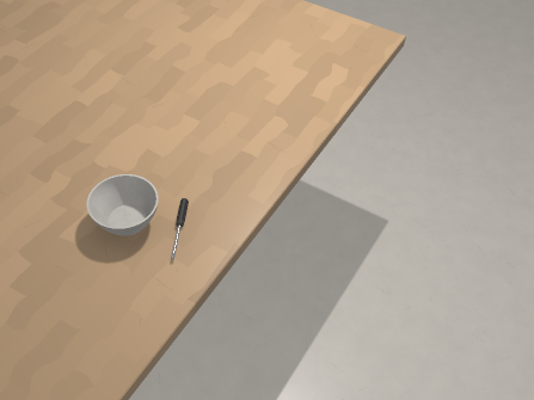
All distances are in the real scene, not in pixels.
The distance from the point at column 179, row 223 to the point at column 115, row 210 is 4.9 inches.
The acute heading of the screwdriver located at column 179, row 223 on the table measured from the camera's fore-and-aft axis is 1°.
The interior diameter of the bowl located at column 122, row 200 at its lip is 4.5 inches.
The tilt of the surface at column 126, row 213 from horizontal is 0°.
